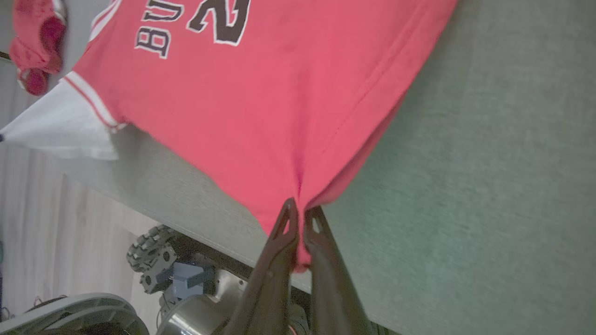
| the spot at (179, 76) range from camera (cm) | 20.5 |
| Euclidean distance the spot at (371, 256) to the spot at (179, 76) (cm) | 22.7 |
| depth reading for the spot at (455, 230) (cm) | 15.0 |
